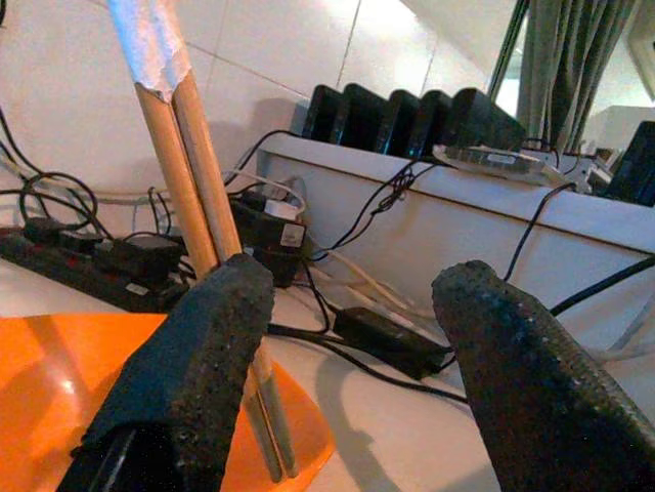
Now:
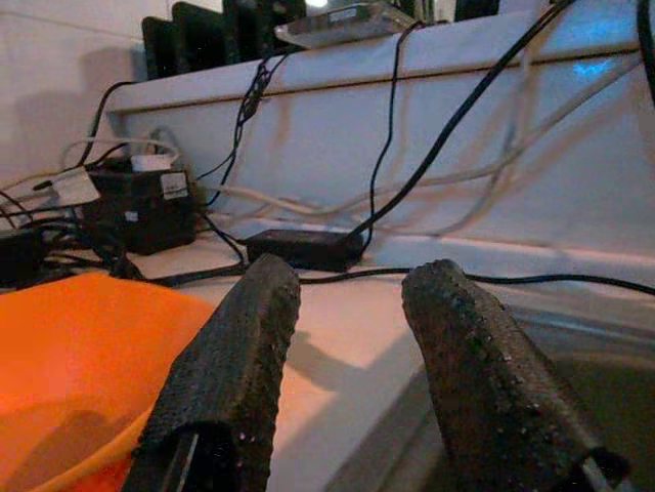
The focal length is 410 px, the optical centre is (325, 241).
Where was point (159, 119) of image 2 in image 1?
[298, 170]
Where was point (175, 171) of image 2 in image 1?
[297, 223]
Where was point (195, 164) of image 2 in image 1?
[316, 221]
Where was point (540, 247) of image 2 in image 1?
hidden
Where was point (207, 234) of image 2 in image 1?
[303, 286]
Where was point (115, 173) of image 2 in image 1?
[249, 209]
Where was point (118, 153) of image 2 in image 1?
[255, 189]
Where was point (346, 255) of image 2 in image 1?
[425, 364]
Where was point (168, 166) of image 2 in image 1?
[293, 217]
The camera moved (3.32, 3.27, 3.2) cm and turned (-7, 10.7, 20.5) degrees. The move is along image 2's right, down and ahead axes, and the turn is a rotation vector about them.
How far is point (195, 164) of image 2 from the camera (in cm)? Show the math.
Same point in image 1: (316, 221)
Lens distortion: small
With the camera's turn undone = (316, 221) rotated by (7, -10.7, -20.5) degrees = (223, 189)
Parallax in x = 223 - 195 = 28 px
Pixels from centre = 223 - 325 = -102 px
Depth = (focal length · move right - pixels from centre · move ahead) / parallax = (410 · 3.32 - (-102) · 3.2) / 28 = (1361.2 - (-326.4)) / 28 = 1687.6 / 28 = 60.3 cm
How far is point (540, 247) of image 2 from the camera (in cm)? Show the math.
Same point in image 1: hidden, so can't triangulate
Depth ≈ 36.6 cm
